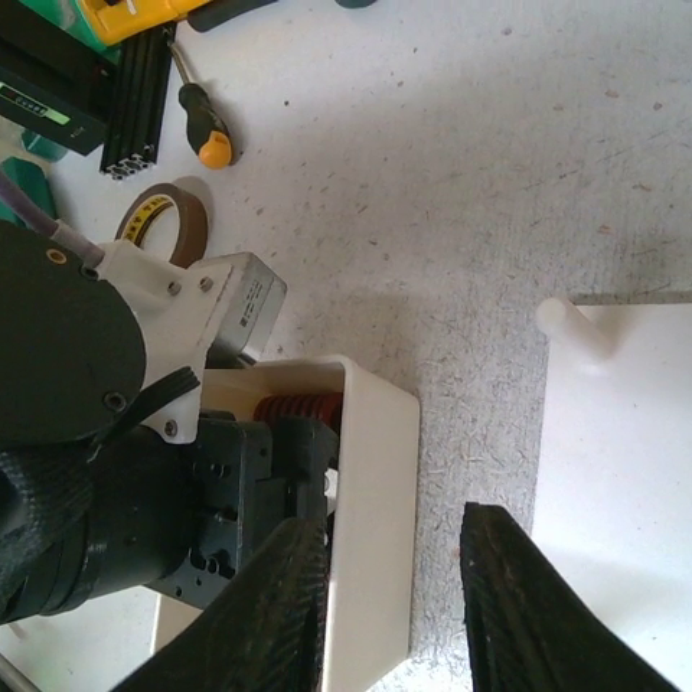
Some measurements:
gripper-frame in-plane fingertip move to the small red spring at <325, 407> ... left 0.030 metres; down 0.084 metres
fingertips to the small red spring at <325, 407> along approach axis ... 0.168 metres
